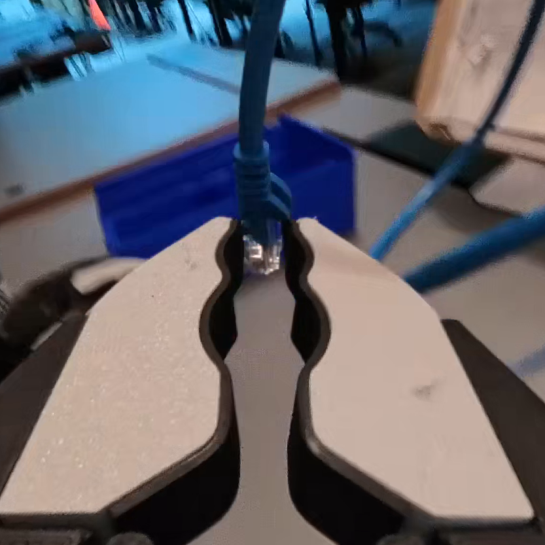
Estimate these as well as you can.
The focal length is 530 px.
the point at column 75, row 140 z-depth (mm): 1196
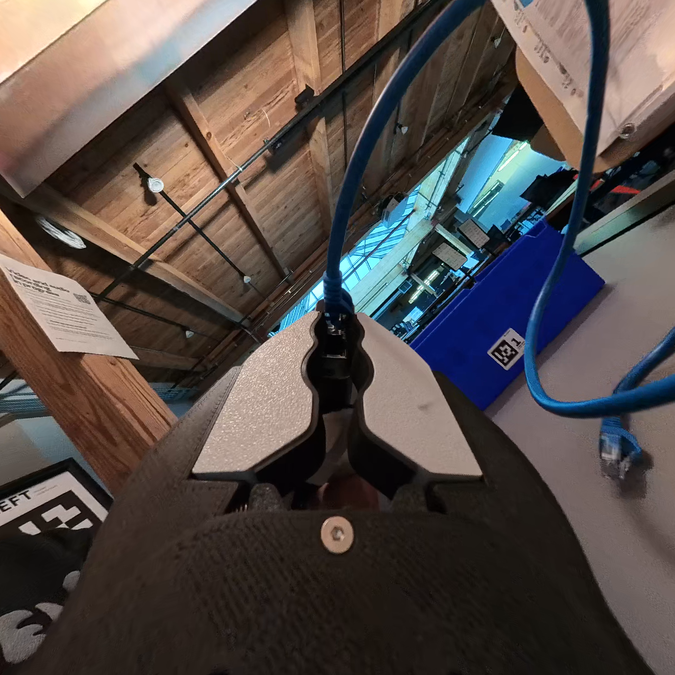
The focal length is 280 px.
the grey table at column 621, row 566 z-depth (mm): 113
